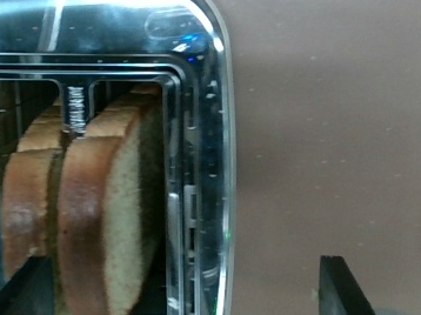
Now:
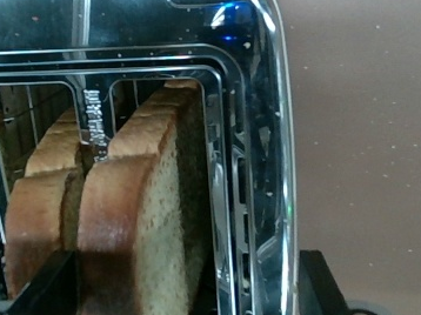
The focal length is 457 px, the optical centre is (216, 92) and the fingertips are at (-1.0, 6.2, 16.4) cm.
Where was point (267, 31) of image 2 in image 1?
[216, 49]
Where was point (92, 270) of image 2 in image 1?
[69, 220]
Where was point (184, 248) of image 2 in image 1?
[141, 225]
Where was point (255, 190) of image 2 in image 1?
[202, 173]
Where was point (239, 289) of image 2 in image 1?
[185, 259]
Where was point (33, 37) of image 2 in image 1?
[32, 42]
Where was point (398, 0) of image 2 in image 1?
[329, 36]
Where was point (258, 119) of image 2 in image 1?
[206, 115]
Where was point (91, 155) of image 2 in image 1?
[69, 140]
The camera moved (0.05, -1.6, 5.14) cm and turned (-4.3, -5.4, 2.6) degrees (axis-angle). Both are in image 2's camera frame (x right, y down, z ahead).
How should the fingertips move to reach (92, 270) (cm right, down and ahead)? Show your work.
In image 1: (69, 220)
Lens distortion: small
Without the rotation = (69, 220) rotated by (4.3, 5.4, -2.6) degrees = (122, 186)
Disparity in y = 186 - 270 = -84 px
Pixels from centre = 186 - 92 = 94 px
Depth = (focal length * move down - pixels from centre * move ahead) / disparity = (457 * (-1.6) - 94 * 5.14) / (-84) = (-731.2 - 483.16) / (-84) = -1214.36 / (-84) = 14.5 cm
Right of the camera = (x - centre x) * depth / focal length = (92 - 216) * 14.5 / 457 = -3.9 cm
Down from the camera = (y - centre y) * depth / focal length = (270 - 92) * 14.5 / 457 = 5.6 cm
Offset = (right, down, depth) - fingertips = (-3.9, 5.6, 14.5) - (-1.0, 6.2, 16.4) = (-2.9, -0.6, -1.9) cm
Is that point where the fingertips would close? maybe
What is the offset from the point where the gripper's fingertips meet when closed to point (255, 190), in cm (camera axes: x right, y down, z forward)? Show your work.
In image 1: (202, 173)
Lens distortion: small
Without the rotation = (202, 173) rotated by (4.3, 5.4, -2.6) degrees = (248, 138)
Disparity in y = 138 - 190 = -52 px
Pixels from centre = 138 - 92 = 46 px
Depth = (focal length * move down - pixels from centre * move ahead) / disparity = (457 * (-1.6) - 46 * 5.14) / (-52) = (-731.2 - 236.44) / (-52) = -967.64 / (-52) = 18.6 cm
Right of the camera = (x - centre x) * depth / focal length = (255 - 216) * 18.6 / 457 = 1.6 cm
Down from the camera = (y - centre y) * depth / focal length = (190 - 92) * 18.6 / 457 = 4.0 cm
Offset = (right, down, depth) - fingertips = (1.6, 4.0, 18.6) - (-1.0, 6.2, 16.4) = (2.6, -2.2, 2.2) cm
Is that point where the fingertips would close? no
